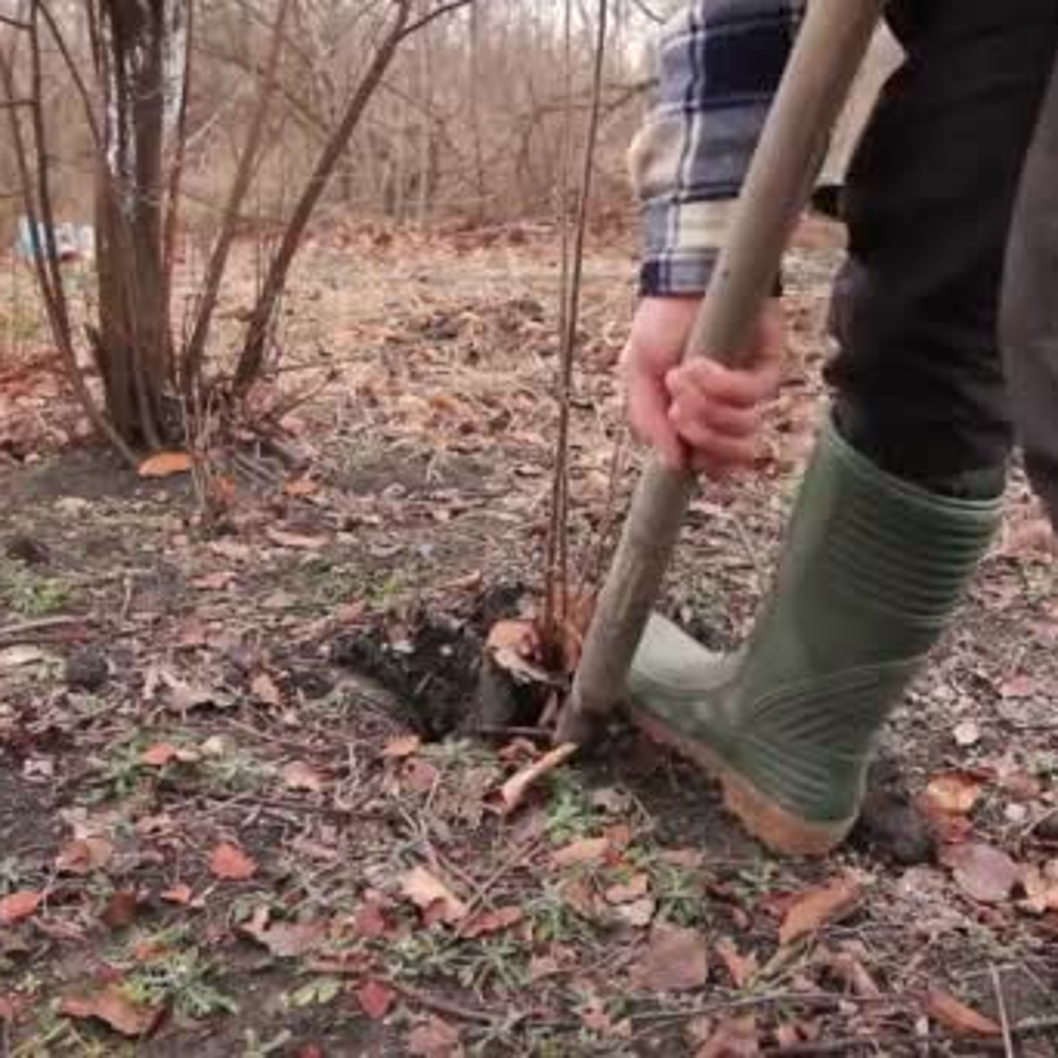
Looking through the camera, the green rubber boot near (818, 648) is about 1.51 meters away.
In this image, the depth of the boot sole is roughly 1.57 meters.
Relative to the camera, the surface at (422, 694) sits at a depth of 1.83 meters.
